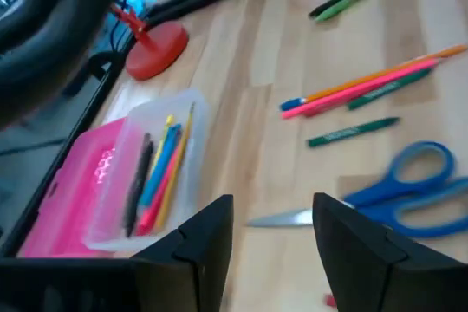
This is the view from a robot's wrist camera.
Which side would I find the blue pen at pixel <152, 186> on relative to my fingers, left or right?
Left.
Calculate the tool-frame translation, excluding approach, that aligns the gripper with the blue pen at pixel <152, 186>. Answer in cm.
Left 12.8 cm, down 9.3 cm.
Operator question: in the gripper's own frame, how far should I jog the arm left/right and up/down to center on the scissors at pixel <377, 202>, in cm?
Right 9.4 cm, down 5.5 cm.
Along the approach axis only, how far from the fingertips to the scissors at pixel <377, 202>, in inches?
Approximately 4.1 in.
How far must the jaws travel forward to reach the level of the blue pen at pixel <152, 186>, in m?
Approximately 0.212 m.
